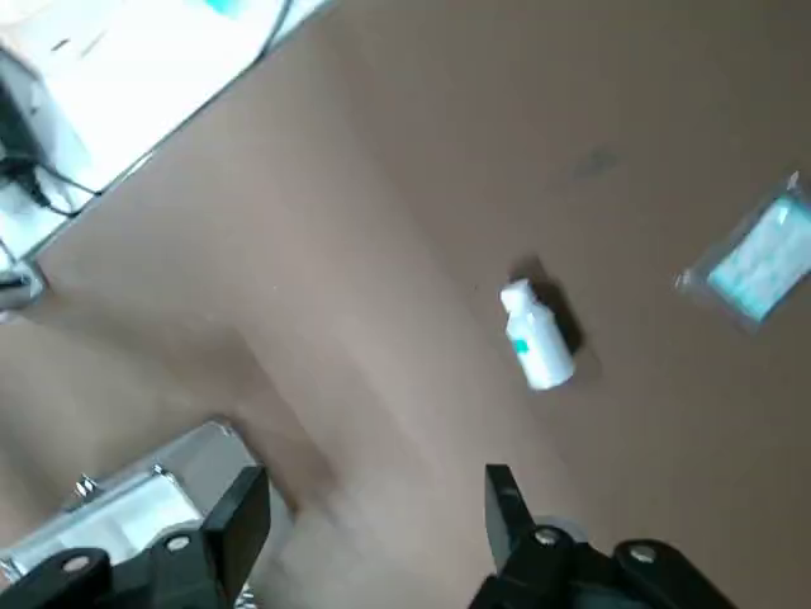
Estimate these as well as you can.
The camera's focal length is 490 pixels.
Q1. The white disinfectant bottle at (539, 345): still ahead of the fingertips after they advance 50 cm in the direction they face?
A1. No

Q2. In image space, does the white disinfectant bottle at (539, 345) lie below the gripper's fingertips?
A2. No

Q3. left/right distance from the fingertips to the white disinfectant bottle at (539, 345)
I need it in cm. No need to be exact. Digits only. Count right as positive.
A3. 13

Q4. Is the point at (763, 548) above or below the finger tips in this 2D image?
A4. Below

